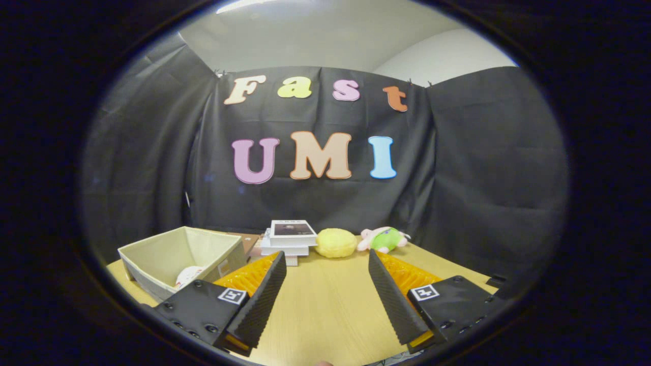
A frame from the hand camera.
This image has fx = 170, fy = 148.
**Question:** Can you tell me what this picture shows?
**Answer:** A two-fingered gripper points toward a table holding an open bin, stacked white boxes and soft-looking toys, with colourful letters on a black curtain behind.

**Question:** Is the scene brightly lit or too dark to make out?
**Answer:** Brightly lit

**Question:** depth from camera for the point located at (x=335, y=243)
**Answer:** 22.3 inches

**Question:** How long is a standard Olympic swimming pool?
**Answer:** 50 metres

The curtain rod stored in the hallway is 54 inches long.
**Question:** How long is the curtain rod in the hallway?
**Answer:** 54 inches

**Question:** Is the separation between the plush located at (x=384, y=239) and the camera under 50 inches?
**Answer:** yes

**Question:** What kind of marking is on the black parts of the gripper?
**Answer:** Each side has a square black-and-white tag printed on it.

